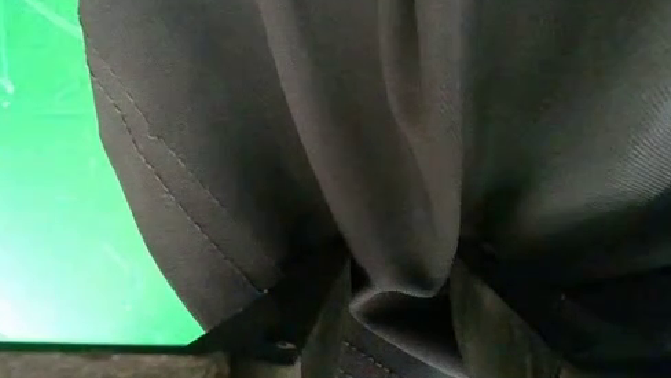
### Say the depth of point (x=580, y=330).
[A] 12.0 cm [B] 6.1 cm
[B] 6.1 cm

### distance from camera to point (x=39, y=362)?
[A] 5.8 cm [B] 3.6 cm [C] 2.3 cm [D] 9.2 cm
[B] 3.6 cm

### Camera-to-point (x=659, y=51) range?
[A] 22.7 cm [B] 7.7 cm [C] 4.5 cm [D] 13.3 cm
[B] 7.7 cm

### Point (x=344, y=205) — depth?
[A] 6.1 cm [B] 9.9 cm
[B] 9.9 cm

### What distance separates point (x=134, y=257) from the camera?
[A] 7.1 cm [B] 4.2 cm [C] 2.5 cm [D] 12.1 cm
[D] 12.1 cm

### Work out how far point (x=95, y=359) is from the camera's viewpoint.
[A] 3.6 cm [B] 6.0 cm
[A] 3.6 cm

